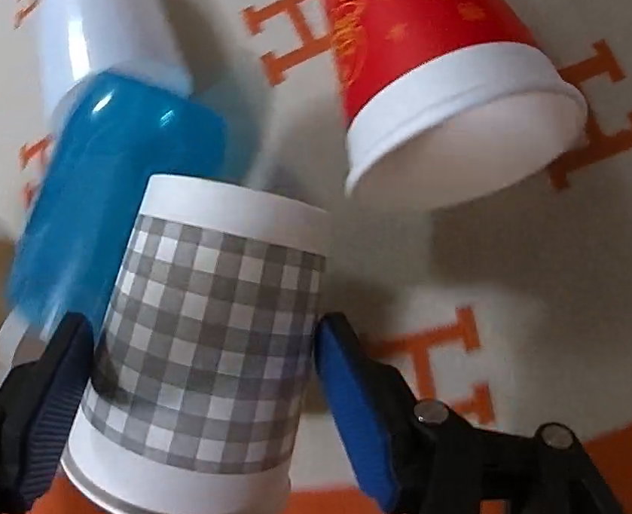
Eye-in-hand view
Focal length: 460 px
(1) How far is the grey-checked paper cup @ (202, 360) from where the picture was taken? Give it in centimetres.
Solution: Approximately 10.3 cm.
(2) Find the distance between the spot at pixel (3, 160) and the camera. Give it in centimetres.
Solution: Approximately 25.6 cm.
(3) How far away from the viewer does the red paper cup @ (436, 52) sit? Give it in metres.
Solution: Approximately 0.096 m.
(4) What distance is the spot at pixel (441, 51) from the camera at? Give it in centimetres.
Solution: Approximately 9.5 cm.
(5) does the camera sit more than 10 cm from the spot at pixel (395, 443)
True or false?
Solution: False.
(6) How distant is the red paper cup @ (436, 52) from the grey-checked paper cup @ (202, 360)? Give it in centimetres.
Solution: Approximately 8.9 cm.
